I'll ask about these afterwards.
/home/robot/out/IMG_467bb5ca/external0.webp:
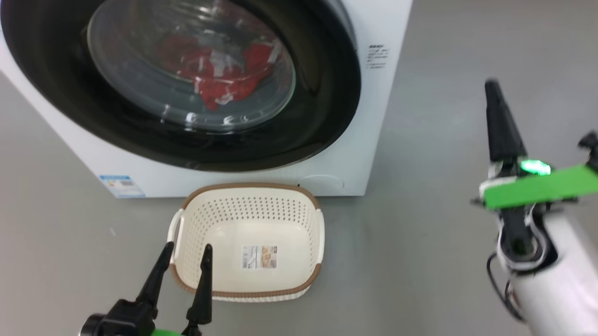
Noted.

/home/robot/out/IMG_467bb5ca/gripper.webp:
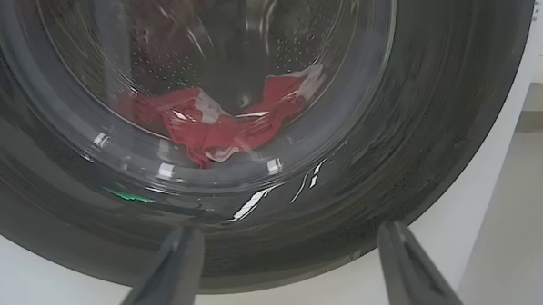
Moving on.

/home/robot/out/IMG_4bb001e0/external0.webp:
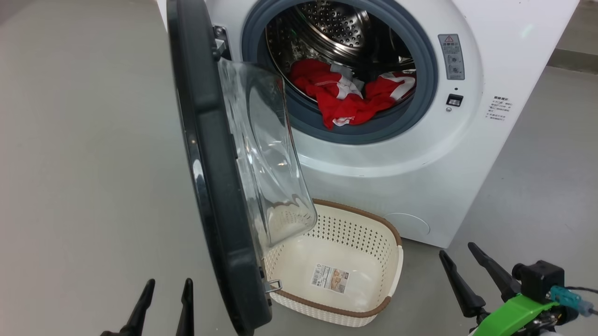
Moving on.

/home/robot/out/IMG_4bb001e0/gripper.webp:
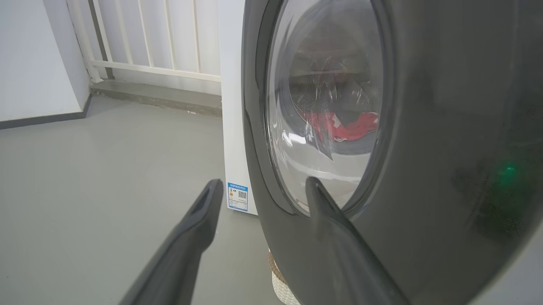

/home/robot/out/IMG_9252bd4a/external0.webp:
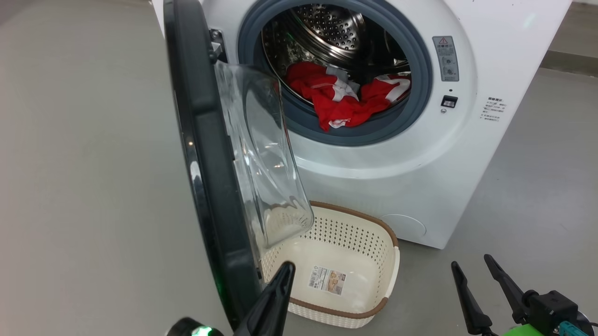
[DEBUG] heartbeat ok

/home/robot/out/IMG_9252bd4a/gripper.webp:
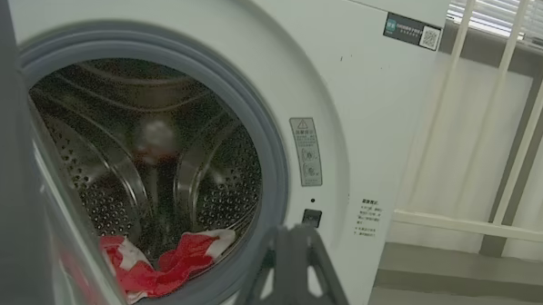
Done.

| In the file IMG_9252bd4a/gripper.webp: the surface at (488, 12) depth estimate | 140.2cm |
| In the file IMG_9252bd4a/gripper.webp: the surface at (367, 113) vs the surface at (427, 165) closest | the surface at (367, 113) |
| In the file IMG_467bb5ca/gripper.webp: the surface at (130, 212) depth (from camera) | 42.0cm |
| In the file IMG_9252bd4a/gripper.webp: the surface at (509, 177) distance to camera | 148.8cm |
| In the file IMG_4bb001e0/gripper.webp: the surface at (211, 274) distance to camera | 50.0cm |
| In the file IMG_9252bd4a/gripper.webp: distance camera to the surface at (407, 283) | 134.3cm |
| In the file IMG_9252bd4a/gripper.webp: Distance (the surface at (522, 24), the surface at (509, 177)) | 51.4cm |
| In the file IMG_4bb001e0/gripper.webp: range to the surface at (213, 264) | 51.9cm |
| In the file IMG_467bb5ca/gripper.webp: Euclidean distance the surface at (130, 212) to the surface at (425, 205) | 26.9cm |
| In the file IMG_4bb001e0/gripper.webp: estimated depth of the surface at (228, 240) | 58.2cm |
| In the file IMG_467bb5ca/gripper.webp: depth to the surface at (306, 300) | 48.7cm |
